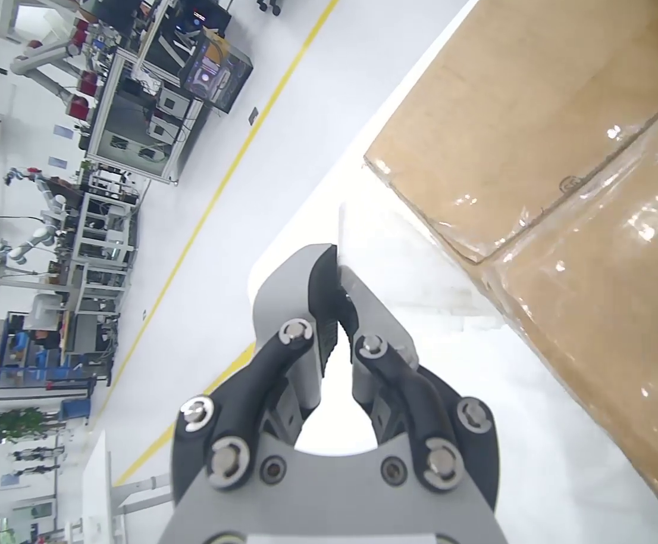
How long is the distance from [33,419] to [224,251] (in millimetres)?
5410

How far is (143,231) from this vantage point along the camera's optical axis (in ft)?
13.422

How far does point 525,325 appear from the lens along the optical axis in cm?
12.2

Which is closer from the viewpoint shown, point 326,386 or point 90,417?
point 326,386

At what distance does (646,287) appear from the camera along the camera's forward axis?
9.4cm

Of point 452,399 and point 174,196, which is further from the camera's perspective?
point 174,196

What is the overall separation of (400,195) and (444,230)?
0.132 feet

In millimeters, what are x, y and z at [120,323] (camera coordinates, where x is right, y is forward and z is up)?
(-3090, 4172, -766)

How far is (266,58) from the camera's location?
2166 mm

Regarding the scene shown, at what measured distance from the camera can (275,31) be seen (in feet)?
7.015

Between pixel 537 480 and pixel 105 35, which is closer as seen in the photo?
pixel 537 480

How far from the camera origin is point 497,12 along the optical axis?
0.482 feet

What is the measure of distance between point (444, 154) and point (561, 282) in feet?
0.299

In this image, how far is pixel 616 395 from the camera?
0.322 feet

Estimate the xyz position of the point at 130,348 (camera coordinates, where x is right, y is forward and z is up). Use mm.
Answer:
(-2505, 3558, -968)

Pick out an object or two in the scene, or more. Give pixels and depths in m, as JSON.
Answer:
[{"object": "box", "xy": [559, 102], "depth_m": 0.119}]

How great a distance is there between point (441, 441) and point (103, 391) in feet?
19.308

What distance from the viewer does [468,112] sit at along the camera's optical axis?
15.2cm
